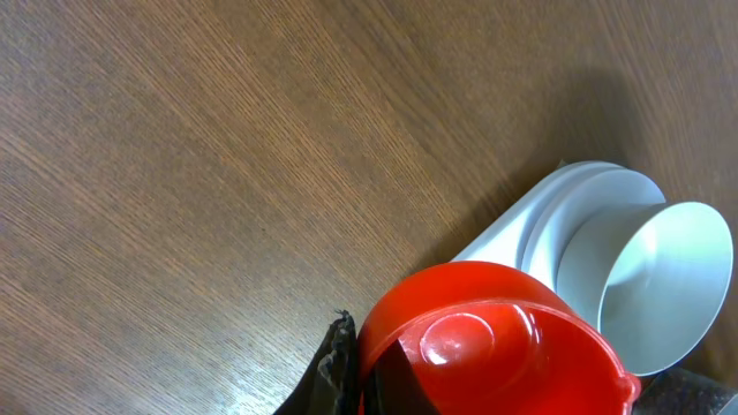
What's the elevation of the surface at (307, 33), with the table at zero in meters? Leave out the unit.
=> 0.000
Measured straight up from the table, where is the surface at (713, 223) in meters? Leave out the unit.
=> 0.083
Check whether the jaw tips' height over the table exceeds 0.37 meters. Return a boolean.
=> False
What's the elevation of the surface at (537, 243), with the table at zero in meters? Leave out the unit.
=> 0.037
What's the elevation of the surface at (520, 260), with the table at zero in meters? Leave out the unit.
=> 0.026
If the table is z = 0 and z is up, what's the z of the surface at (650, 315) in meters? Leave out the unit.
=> 0.061
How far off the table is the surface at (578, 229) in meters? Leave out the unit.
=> 0.041
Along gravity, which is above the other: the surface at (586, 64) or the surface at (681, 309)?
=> surface at (681, 309)
